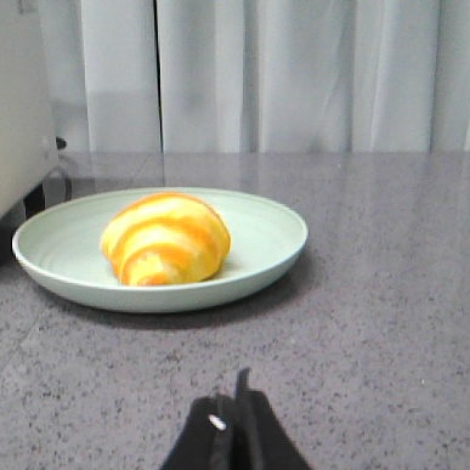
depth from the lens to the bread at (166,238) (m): 0.352
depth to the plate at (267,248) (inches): 16.9
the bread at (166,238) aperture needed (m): 0.083
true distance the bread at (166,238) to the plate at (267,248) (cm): 10.2
